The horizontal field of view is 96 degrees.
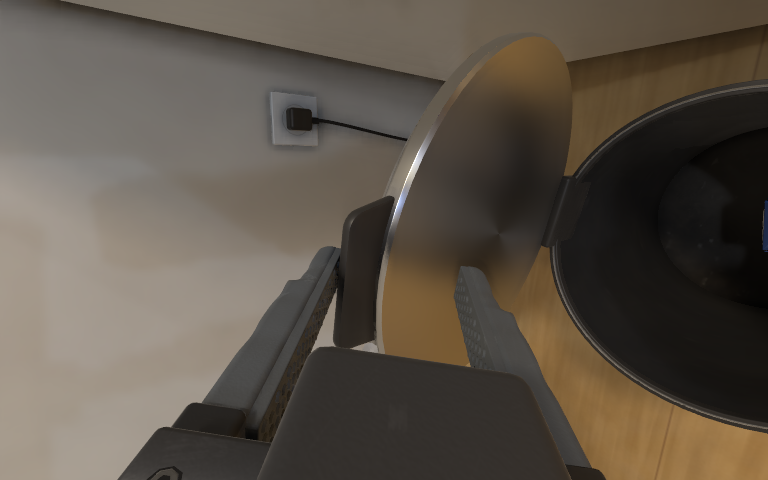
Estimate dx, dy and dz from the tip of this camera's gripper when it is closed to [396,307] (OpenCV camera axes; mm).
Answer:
(-1, 19, 13)

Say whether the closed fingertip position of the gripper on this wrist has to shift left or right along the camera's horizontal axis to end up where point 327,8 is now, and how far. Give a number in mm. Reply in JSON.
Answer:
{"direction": "left", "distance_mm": 72}

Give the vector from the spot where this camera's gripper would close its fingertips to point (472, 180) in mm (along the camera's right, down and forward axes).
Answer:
(42, -49, 27)

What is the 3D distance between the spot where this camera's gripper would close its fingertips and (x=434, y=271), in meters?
0.037

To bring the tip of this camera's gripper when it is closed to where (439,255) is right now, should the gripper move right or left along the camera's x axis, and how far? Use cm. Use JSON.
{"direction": "right", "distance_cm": 2.4}

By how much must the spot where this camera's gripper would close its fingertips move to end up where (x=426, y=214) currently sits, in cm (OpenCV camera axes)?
(1.3, -2.8, 0.3)

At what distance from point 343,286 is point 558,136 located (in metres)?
0.224

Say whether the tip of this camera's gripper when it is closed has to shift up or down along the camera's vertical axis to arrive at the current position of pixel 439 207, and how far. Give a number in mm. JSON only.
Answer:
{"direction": "up", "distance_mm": 32}

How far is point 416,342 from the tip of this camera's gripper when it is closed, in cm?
6.6

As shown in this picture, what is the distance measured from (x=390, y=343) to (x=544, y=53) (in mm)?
190

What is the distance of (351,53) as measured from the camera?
1.878ft

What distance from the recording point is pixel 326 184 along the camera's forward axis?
2.194ft

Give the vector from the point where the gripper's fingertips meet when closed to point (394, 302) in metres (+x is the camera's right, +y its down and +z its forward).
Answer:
(-0.002, 0.016, 0.009)

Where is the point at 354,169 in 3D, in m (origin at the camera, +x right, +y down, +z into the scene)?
(-0.059, -0.141, 0.701)

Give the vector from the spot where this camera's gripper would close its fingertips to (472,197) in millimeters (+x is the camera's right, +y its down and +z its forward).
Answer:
(44, -40, 34)

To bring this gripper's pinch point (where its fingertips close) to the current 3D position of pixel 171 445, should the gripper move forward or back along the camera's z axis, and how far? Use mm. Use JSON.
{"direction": "back", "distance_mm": 113}

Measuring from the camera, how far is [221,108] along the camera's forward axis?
0.533m

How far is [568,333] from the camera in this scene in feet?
2.302

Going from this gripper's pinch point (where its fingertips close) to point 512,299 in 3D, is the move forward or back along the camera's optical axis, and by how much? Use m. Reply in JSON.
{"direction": "forward", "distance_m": 0.171}

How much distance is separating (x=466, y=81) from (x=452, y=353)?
0.191 m
